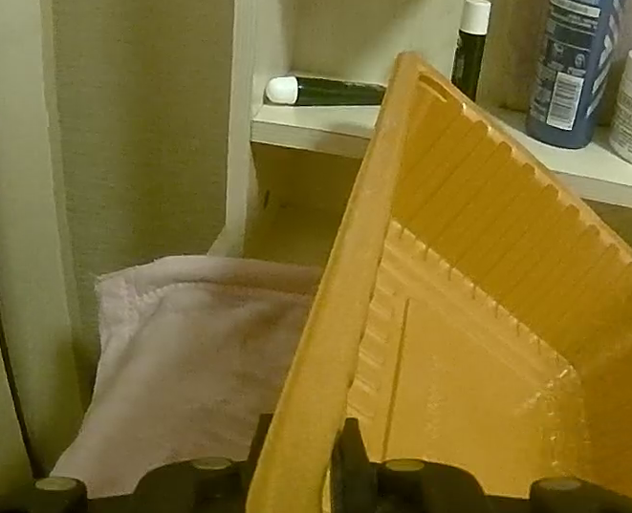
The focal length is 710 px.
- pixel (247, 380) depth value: 0.34 meters
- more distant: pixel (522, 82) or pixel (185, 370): pixel (522, 82)
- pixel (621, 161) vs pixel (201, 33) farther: pixel (201, 33)
